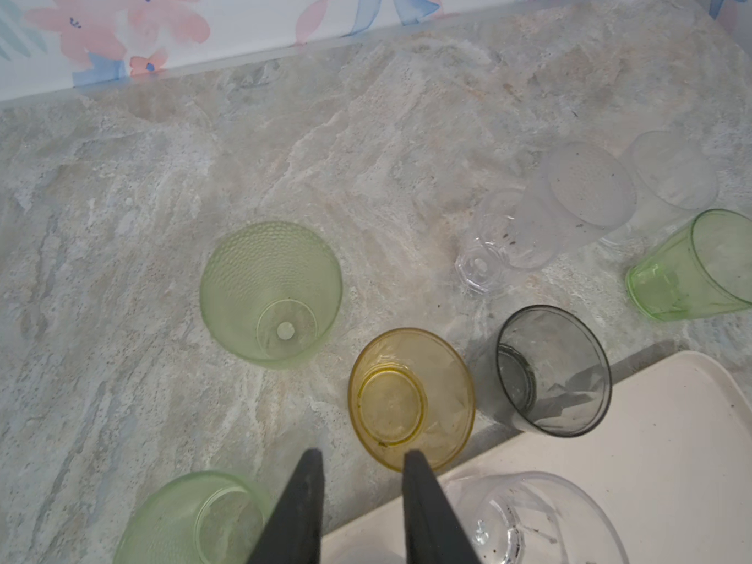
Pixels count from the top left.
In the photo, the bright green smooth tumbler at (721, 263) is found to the right of the gripper.
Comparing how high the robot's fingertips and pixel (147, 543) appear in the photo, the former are higher.
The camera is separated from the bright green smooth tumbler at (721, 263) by 314 mm.
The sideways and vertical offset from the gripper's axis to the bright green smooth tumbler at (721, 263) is 305 mm right and 58 mm down.
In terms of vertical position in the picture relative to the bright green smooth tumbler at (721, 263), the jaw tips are further down.
